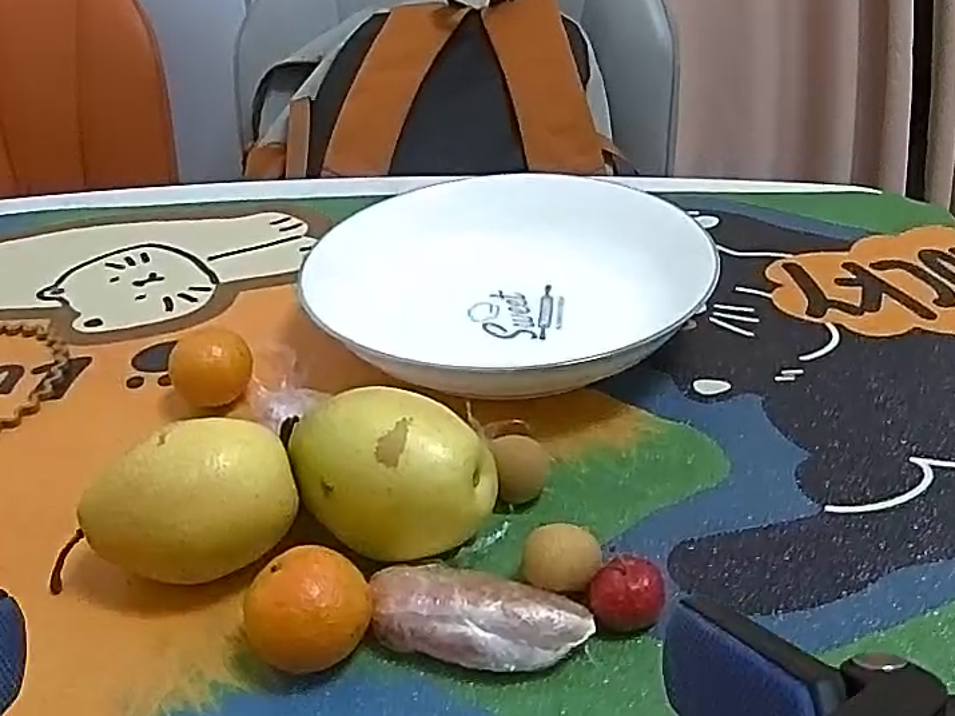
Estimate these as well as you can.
<question>In a pixel editor, which arrow, left or right, would you hold to drag a marker placed on the small orange near [307, 608] over to the pink fruit near [627, 596]?
a. right b. left</question>
<answer>a</answer>
<question>Where, left or right, would the small orange near [307, 608] be in a top-bottom flipped copy of the picture?
a. right b. left</question>
<answer>b</answer>
